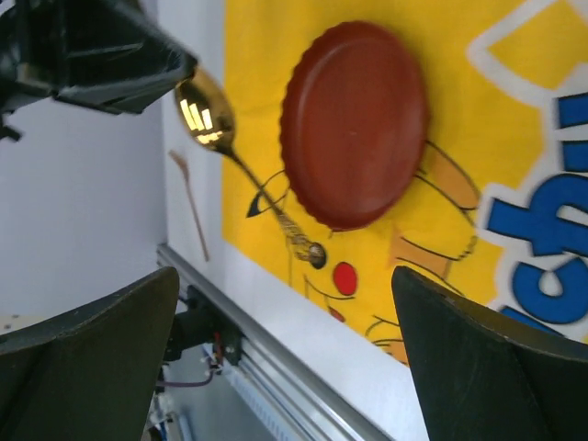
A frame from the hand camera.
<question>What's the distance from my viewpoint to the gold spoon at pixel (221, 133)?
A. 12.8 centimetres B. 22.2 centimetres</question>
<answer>B. 22.2 centimetres</answer>
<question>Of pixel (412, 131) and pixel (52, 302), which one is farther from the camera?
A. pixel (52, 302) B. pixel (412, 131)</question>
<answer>A. pixel (52, 302)</answer>
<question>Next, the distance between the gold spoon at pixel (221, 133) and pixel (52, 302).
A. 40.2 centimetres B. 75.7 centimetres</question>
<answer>B. 75.7 centimetres</answer>
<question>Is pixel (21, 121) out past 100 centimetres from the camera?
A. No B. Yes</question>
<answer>A. No</answer>
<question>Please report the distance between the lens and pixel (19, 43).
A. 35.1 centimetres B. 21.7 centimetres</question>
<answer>B. 21.7 centimetres</answer>
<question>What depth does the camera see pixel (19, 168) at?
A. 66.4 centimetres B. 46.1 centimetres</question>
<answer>A. 66.4 centimetres</answer>
